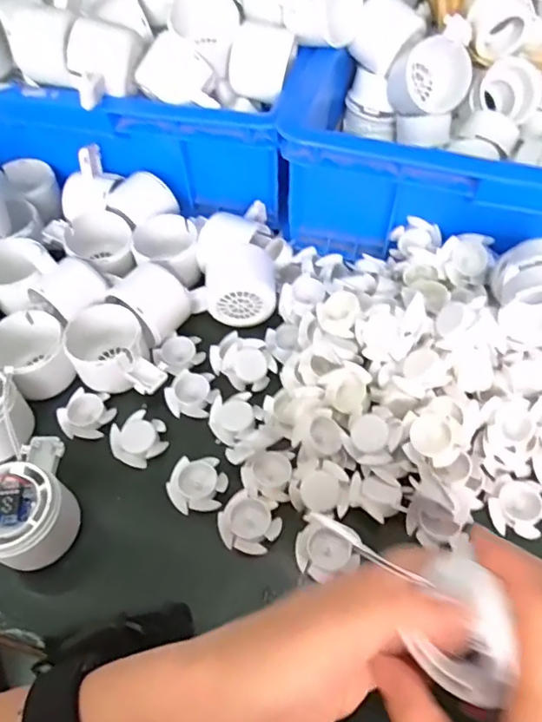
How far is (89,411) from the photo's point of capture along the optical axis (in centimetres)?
42.5

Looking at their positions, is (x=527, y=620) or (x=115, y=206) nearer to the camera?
(x=527, y=620)

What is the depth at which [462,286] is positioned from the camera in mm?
433

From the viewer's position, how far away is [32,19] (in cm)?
44.5

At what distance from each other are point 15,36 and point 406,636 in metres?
0.527

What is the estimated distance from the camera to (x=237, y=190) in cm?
53.4

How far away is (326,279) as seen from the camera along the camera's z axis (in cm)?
45.2

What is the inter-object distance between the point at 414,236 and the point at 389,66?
0.552 feet

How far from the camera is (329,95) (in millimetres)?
483

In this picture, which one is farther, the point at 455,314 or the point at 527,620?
the point at 455,314

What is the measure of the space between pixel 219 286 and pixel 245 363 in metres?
0.070

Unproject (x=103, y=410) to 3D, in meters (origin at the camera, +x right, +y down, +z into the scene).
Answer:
(-0.130, 0.039, 0.420)

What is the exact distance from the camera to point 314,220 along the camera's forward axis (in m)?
0.478

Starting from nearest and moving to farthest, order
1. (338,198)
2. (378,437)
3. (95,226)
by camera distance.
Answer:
(378,437), (338,198), (95,226)

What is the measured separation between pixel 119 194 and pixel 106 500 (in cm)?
27.9

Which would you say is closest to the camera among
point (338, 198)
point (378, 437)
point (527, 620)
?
point (527, 620)

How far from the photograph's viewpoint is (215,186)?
0.540 metres

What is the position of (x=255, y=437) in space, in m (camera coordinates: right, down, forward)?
(-0.011, 0.053, 0.376)

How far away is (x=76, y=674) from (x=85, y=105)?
40.6 centimetres

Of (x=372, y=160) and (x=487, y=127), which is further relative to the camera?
(x=487, y=127)

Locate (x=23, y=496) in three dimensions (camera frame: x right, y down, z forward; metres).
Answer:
(-0.155, 0.085, 0.338)

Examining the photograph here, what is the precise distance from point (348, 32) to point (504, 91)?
6.09 inches

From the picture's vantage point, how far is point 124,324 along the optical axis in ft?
1.531
